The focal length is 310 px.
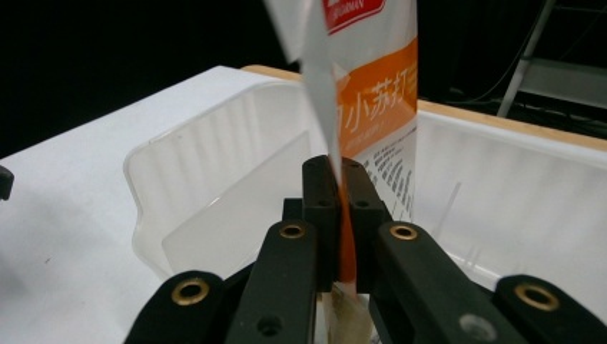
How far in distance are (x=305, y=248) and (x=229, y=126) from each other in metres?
0.161

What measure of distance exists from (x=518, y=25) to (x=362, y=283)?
187.9cm

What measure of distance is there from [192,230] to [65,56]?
3.196ft

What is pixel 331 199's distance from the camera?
8.2cm

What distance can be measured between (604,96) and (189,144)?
5.521ft

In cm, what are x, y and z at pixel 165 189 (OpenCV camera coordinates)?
(-8.0, 1.1, 18.1)

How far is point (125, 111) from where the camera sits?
0.399 metres

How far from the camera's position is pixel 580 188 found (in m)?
0.151

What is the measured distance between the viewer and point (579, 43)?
4.378 feet

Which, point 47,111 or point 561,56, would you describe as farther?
point 561,56

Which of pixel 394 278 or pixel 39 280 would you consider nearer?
pixel 394 278

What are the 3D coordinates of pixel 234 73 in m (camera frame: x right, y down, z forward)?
(-0.109, -0.154, 0.491)

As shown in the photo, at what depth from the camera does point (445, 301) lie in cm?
5.1

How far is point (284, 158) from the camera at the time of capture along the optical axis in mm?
213

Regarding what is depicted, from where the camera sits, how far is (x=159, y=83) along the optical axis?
43.96 inches

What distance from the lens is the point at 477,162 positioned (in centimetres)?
17.4

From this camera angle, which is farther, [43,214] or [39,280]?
[43,214]
